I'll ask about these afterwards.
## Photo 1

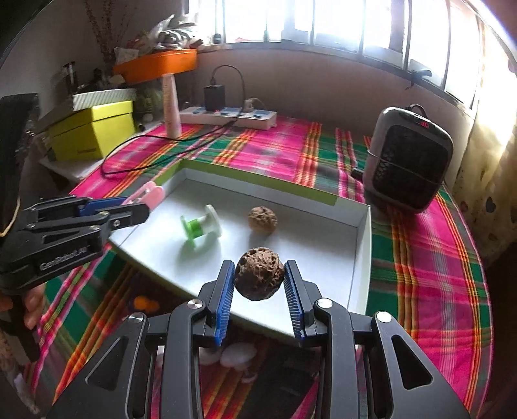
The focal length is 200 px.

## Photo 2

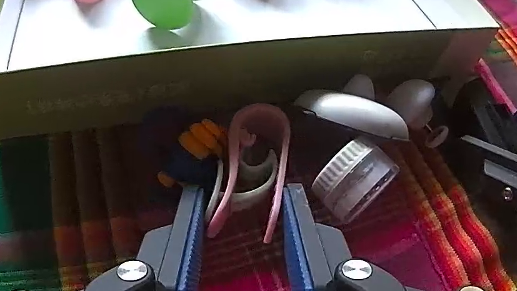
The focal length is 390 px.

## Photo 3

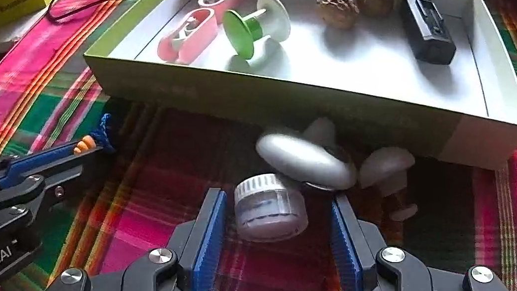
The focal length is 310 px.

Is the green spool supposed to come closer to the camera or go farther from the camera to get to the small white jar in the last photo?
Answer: closer
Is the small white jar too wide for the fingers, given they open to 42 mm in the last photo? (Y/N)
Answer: N
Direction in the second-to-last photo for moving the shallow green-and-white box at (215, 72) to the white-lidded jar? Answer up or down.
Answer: down
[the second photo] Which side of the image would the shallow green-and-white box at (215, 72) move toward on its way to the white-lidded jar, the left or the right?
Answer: right
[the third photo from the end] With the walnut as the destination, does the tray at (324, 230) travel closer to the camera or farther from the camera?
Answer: closer
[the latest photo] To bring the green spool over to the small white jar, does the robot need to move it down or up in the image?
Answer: down
